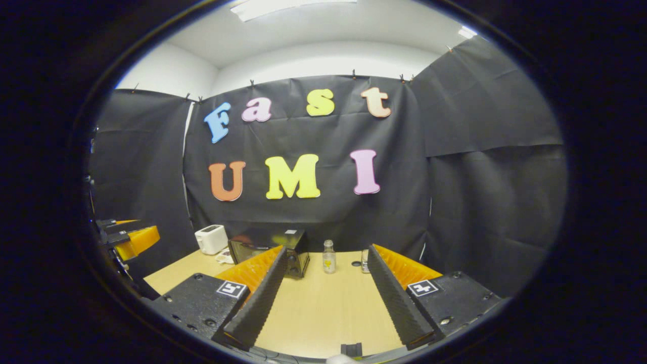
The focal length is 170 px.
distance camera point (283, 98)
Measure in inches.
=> 41.3 in.
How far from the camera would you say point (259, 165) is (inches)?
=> 40.2 in.
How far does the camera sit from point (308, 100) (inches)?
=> 41.8 in.
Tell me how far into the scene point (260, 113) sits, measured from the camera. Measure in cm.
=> 104.3 cm.
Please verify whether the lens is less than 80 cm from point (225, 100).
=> No.
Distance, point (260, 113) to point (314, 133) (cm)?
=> 47.0 cm.
